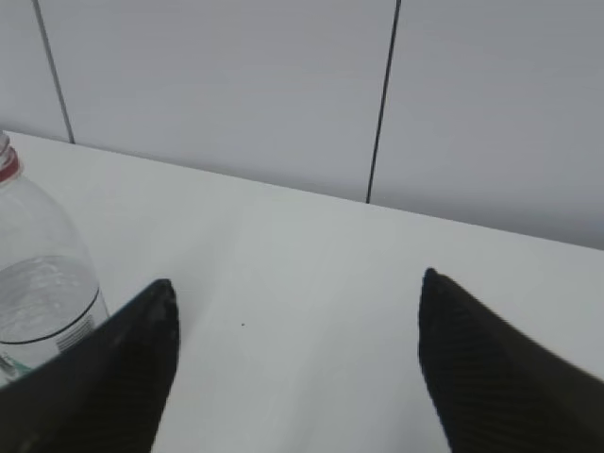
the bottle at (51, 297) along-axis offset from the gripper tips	10.1 centimetres.
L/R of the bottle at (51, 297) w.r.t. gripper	Left.
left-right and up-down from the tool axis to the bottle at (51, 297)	Left 12.4 centimetres and down 6.5 centimetres.
